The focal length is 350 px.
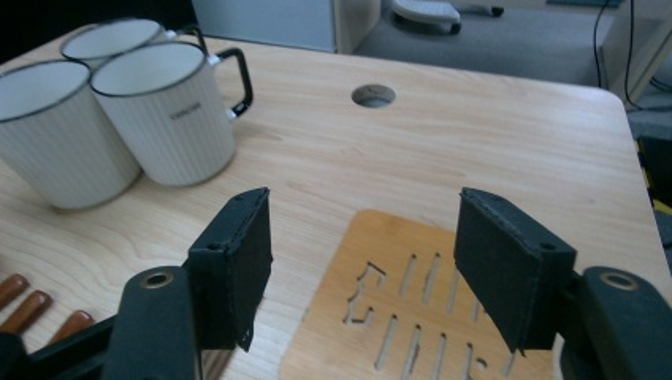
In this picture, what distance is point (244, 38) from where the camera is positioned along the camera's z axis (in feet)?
5.63

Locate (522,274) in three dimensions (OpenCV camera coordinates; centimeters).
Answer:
(4.0, 1.8, 7.2)

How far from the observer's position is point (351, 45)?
167.8 cm

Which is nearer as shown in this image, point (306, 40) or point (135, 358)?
point (135, 358)

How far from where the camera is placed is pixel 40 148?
24.2 centimetres

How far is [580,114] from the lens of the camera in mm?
341

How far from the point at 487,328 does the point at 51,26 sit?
1.70 meters

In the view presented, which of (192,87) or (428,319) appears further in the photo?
(192,87)

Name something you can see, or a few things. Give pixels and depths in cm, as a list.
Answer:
- spoons [32, 309]: 22.6 cm

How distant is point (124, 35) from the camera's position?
0.34m

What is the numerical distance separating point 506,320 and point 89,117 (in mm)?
297

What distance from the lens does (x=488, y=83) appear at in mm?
392

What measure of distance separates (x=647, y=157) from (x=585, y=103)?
1.03 metres

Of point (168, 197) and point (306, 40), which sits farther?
point (306, 40)

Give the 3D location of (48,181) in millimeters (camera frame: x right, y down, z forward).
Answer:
(-221, -7, 264)

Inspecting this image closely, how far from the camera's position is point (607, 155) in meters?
0.30

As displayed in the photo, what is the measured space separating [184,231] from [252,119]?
15.1cm

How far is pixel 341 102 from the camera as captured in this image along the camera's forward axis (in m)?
0.38
